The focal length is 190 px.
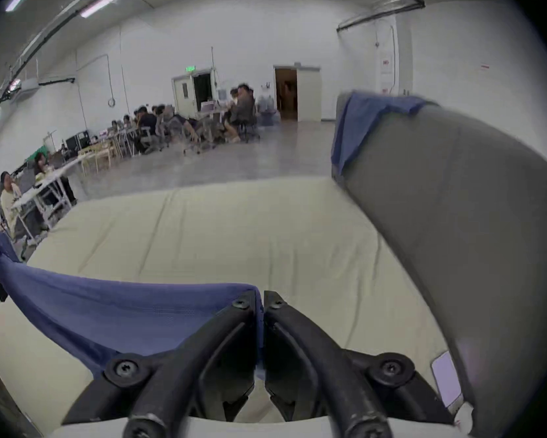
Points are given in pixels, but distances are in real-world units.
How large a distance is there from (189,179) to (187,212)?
5.642ft

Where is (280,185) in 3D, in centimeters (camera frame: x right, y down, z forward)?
(4.1, -18.1, 101.4)

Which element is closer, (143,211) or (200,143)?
(143,211)

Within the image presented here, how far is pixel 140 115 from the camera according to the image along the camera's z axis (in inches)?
126.68

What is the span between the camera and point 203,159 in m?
2.967

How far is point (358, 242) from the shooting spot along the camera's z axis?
2.118ft

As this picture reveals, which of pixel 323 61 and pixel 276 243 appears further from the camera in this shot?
pixel 323 61

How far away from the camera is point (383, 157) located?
0.579m

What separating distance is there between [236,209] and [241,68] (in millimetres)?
6419

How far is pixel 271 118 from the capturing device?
205.83 inches

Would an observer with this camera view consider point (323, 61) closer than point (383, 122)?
No

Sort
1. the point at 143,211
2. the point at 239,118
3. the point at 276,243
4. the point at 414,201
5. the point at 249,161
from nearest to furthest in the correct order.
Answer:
the point at 414,201 → the point at 276,243 → the point at 143,211 → the point at 249,161 → the point at 239,118

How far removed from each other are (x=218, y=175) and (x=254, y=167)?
514 mm

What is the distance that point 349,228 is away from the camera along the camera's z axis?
71.1cm

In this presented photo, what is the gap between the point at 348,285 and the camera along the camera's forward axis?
20.05 inches

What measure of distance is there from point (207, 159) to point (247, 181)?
2286 mm

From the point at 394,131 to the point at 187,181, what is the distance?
92.26 inches

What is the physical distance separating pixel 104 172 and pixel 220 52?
16.949ft

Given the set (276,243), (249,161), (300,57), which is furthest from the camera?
(300,57)

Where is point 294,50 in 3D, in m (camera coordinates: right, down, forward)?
(0.880, -5.716, 4.637)

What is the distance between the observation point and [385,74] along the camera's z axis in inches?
188.80

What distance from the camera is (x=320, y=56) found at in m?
4.811

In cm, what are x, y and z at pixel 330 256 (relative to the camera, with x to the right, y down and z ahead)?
(19.0, 12.6, 60.3)
